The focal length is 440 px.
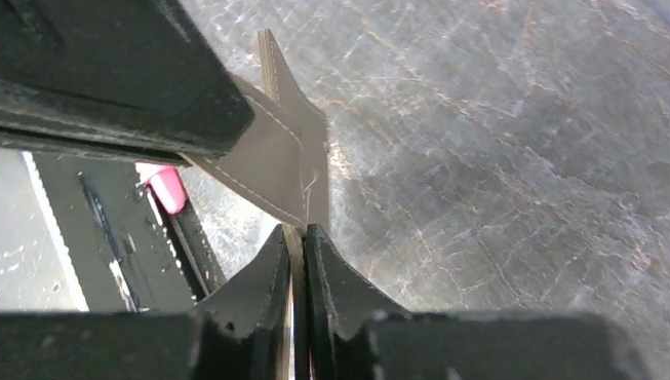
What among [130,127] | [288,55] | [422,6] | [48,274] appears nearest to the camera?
[130,127]

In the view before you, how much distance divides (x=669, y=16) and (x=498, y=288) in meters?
0.192

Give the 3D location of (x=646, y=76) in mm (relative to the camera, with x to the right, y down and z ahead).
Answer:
(187, -68, 277)

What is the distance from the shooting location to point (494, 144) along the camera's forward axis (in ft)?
0.994

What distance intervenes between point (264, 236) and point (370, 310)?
284 mm

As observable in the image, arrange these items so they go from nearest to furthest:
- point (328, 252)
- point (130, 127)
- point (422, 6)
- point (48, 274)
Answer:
1. point (130, 127)
2. point (328, 252)
3. point (422, 6)
4. point (48, 274)

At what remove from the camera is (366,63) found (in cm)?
33.2

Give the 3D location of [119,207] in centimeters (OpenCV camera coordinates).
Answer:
(-20.2, 1.7, 40.1)

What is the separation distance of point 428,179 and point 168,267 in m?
0.234

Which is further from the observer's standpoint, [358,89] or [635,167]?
[358,89]

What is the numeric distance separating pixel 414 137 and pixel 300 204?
217mm

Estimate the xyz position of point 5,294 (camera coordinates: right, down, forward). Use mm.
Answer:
(-348, 110, 443)

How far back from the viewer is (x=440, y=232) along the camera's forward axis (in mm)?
312

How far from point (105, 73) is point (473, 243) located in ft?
0.907

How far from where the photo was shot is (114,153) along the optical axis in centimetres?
7.9

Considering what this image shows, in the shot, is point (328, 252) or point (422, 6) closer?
point (328, 252)

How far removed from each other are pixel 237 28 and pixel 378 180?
179mm

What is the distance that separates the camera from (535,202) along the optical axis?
29.4 cm

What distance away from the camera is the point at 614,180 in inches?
11.05

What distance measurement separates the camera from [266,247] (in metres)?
0.118

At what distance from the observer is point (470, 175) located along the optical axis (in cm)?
30.7

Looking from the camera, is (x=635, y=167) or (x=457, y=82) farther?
(x=457, y=82)

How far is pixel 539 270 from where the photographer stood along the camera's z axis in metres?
0.292
